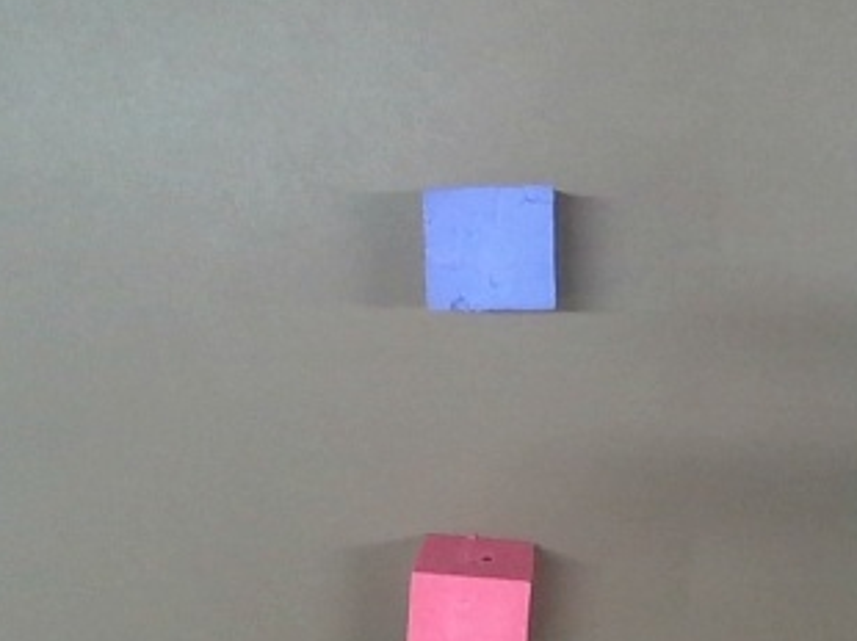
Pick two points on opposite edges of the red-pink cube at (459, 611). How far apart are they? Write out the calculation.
Actual size ≈ 5.8 cm
Opposite edges: (411, 607), (527, 617)
Apparent size = sqrt((527 - 411)^2 + (617 - 607)^2) = 116 px
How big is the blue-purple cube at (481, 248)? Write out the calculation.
Actual size ≈ 6.0 cm
Opposite edges: (427, 248), (554, 248)
Apparent size = 554 - 427 = 127 px
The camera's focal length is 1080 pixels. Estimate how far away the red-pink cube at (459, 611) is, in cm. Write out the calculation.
Depth = focal length * actual size / apparent size = 1080 * 5.8 / 116 = 54.0 cm
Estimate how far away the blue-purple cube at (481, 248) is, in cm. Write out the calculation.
Depth = focal length * actual size / apparent size = 1080 * 6.0 / 127 = 51.0 cm
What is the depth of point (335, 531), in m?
0.590
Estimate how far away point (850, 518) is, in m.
0.592
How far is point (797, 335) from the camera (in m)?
0.577
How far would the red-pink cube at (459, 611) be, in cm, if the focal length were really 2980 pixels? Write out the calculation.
Depth = focal length * actual size / apparent size = 2980 * 5.8 / 116 = 149.0 cm
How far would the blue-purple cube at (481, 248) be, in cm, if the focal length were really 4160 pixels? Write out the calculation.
Depth = focal length * actual size / apparent size = 4160 * 6.0 / 127 = 196.5 cm
